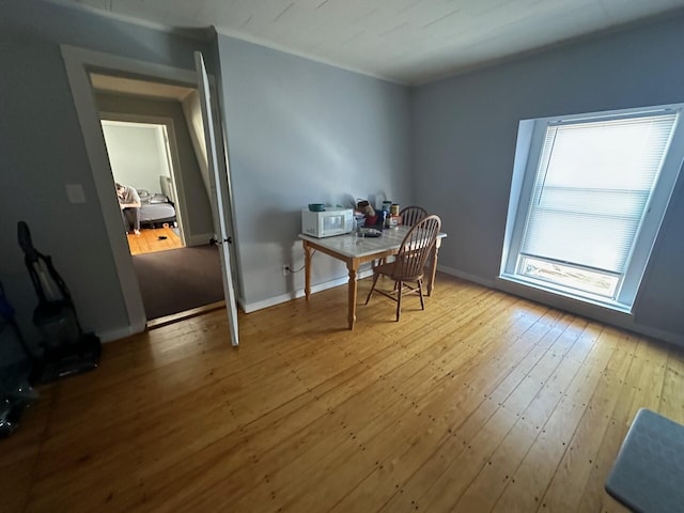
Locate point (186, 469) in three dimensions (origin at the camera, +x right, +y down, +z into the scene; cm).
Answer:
(-72, 99, 130)

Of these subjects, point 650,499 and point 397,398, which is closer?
point 650,499

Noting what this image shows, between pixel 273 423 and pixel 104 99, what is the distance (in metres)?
4.65

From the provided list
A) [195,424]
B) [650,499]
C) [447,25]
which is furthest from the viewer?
[447,25]

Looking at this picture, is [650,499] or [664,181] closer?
[650,499]

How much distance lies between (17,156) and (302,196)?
190cm

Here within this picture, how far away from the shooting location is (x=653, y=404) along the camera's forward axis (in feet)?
5.43

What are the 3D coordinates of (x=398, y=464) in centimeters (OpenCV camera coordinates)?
(27, 99, 132)

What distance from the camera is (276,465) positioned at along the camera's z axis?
1319 millimetres

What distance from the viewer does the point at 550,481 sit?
125cm

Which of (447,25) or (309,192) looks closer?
(447,25)

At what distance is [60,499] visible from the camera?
1.17 m

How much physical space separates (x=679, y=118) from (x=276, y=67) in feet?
10.2

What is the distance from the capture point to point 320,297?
3.00 metres

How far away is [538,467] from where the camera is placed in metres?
1.31

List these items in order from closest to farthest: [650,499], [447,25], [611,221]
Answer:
[650,499] → [447,25] → [611,221]

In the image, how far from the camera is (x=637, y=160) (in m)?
2.27

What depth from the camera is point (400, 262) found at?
246 cm

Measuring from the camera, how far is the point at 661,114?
6.97 ft

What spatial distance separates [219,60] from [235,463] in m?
2.61

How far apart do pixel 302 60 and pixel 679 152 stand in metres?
3.04

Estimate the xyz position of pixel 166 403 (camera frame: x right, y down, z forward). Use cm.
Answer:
(-104, 87, 164)

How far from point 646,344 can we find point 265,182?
11.1 ft
